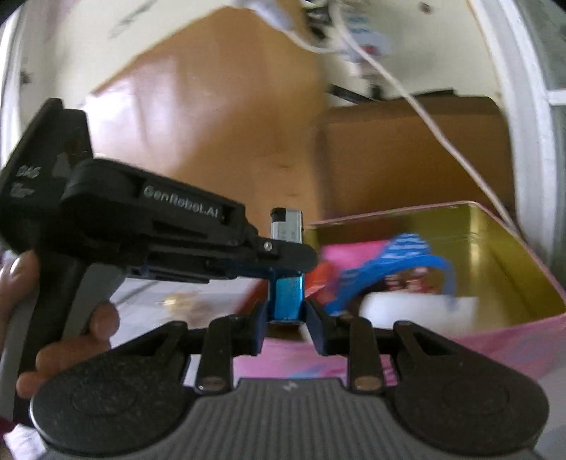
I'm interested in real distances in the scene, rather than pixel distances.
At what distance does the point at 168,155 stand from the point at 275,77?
27.3 cm

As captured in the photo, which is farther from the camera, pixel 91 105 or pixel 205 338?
pixel 91 105

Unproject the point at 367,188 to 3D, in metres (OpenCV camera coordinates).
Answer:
(0.129, -0.095, 0.413)

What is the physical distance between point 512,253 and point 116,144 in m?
0.797

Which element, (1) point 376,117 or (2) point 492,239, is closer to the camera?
(2) point 492,239

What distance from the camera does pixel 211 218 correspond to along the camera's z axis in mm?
90

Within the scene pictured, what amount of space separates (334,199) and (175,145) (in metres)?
0.335

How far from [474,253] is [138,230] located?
0.443 meters

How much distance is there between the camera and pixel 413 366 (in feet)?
0.199

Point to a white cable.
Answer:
[437, 134]

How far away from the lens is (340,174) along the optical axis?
41.7 centimetres

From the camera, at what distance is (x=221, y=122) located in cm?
43.1

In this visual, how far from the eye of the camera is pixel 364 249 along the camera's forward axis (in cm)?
36.2

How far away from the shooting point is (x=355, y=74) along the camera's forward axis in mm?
334

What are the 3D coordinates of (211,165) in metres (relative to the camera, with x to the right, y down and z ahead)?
(-0.151, -0.157, 0.475)

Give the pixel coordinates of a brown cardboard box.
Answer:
[407,156]

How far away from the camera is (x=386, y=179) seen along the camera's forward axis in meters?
0.397

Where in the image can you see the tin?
[495, 335]

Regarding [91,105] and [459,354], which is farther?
[91,105]

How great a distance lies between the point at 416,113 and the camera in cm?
33.8
